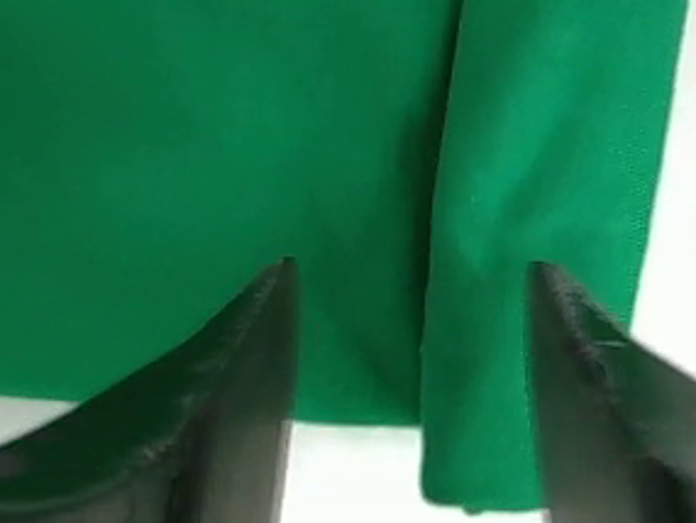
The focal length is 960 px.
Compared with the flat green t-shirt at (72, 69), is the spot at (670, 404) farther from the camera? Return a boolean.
False
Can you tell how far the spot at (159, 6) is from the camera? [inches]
Around 6.7 inches.
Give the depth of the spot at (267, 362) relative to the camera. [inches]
Around 4.4 inches.
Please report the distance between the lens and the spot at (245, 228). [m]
Around 0.184 meters.
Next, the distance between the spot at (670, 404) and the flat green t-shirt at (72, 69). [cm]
Around 12.0 centimeters.
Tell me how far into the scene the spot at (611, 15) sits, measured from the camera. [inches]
Around 6.8 inches.
